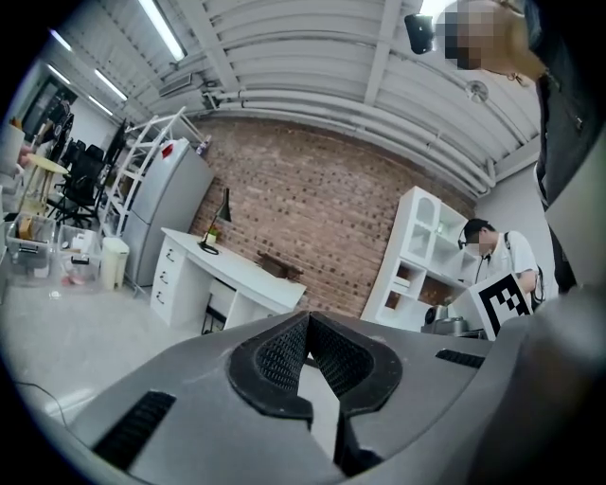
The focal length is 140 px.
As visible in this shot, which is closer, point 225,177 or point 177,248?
point 177,248

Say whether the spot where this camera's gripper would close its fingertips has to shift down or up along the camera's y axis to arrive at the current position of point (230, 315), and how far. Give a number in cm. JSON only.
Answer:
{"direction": "down", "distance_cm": 38.8}

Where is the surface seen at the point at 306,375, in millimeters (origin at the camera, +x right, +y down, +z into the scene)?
(2, 1210, 1016)

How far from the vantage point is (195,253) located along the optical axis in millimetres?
761

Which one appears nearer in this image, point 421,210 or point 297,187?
point 421,210

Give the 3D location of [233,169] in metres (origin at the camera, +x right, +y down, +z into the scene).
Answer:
(-0.851, -0.858, 1.468)

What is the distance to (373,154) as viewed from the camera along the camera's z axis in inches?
53.69

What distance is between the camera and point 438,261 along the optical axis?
1099 mm

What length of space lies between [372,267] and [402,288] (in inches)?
13.34

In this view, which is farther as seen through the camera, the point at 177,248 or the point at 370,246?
the point at 370,246

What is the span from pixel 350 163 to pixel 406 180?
646 mm

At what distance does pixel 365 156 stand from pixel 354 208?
25.60 inches

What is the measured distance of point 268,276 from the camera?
1.06 metres

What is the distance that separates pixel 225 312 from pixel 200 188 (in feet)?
4.34

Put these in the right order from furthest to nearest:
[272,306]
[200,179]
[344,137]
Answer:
[344,137] → [200,179] → [272,306]

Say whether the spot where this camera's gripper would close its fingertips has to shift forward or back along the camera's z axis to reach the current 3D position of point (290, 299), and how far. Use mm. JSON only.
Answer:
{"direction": "forward", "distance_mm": 639}

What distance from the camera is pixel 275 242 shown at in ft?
4.36

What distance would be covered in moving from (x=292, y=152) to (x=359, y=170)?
29.61 inches

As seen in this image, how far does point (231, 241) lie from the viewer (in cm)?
136.5

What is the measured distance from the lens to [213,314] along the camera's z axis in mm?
1235

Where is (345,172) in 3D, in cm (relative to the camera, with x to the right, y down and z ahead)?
(40.1, -71.2, 135.9)

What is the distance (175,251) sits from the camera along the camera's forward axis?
2.714 ft

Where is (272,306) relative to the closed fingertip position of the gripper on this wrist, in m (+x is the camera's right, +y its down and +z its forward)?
(-0.181, 0.277, 0.577)

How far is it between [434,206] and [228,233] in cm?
194.1

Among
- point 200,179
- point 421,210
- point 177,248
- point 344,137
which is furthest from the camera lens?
point 344,137

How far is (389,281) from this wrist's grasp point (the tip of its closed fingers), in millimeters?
1038

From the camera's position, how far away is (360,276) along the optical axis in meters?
1.23
